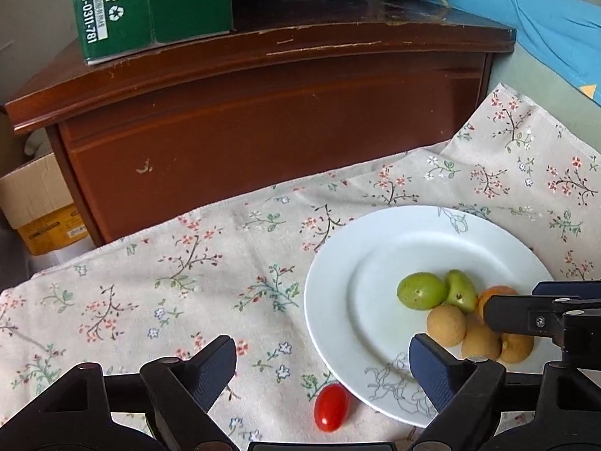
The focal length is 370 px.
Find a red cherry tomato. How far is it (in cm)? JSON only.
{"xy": [331, 406], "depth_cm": 20.7}
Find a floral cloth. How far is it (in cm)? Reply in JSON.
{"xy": [172, 286], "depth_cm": 28.4}
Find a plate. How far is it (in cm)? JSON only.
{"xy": [348, 276], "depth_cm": 28.7}
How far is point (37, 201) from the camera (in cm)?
35.8
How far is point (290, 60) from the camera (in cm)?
26.5
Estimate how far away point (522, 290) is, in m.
0.277
